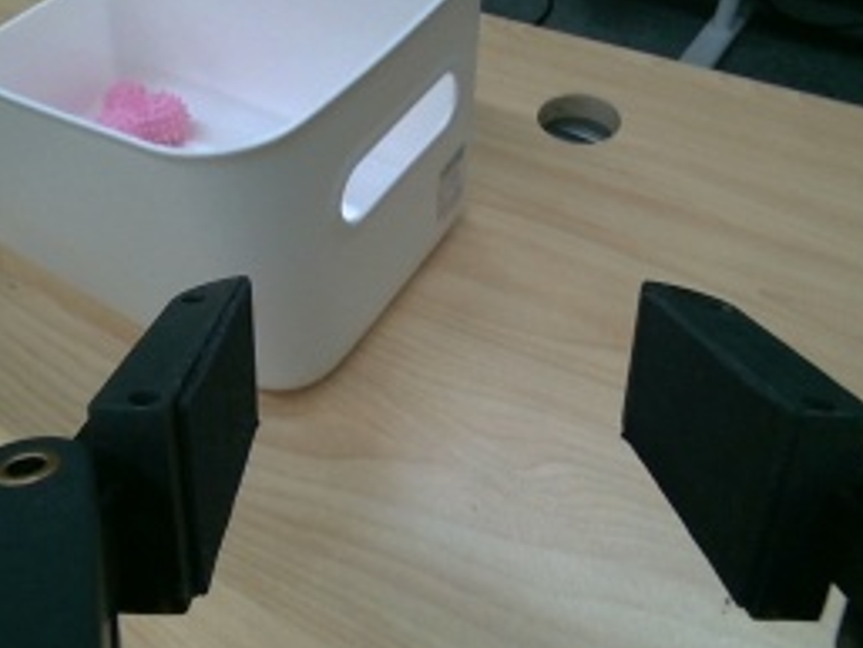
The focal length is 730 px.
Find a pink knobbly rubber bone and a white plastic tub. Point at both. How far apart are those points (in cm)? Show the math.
Pink knobbly rubber bone: pixel (149, 115), depth ≈ 42.4 cm
White plastic tub: pixel (287, 11), depth ≈ 39.4 cm
Difference in the image plane ≈ 9.7 cm
Depth difference = 42.4 − 39.4 = 3.0 cm
Straight-line distance = √(difference in the image plane² + depth difference²) = √(9.7² + 3.0²) = 10.2 cm
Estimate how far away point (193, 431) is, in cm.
7.4
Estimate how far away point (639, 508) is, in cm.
29.0
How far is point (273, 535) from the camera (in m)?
0.293
